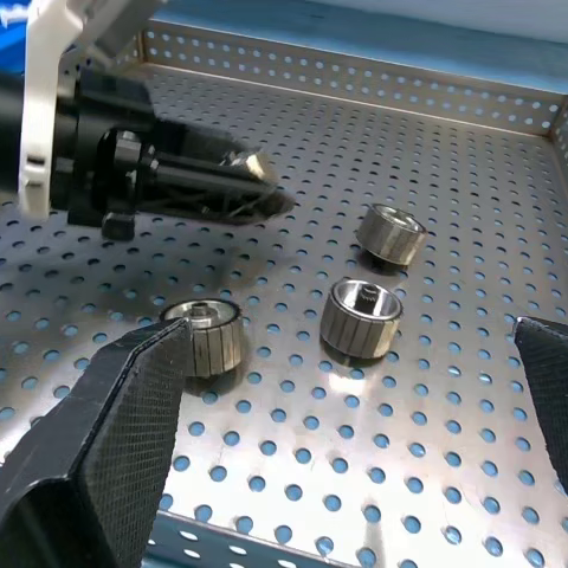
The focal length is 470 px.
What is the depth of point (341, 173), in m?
0.349
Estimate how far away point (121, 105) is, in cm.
18.4
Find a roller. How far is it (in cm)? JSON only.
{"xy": [208, 335], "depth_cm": 19.0}
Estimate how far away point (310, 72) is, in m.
0.438
